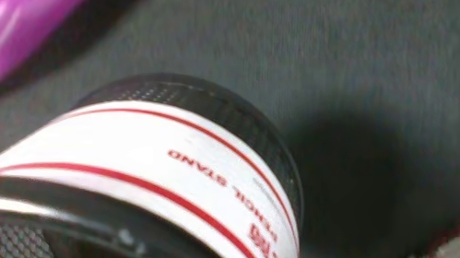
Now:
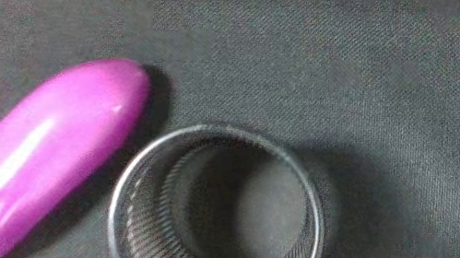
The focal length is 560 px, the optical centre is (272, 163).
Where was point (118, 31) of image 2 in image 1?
out of view
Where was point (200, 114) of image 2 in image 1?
out of view
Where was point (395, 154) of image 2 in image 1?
out of view
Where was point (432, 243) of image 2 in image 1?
out of view
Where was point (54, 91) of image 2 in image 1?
out of view
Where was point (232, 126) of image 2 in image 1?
out of view
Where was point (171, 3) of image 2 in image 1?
out of view
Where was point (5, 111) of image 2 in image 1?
out of view
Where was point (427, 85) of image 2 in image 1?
out of view
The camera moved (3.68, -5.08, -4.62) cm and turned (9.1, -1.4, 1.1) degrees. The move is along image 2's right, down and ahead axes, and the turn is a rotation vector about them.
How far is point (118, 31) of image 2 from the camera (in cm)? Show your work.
Match in image 1: out of view, so can't triangulate
Depth ≈ 33.5 cm
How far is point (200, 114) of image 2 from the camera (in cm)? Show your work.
Match in image 1: out of view, so can't triangulate
Depth ≈ 33.4 cm
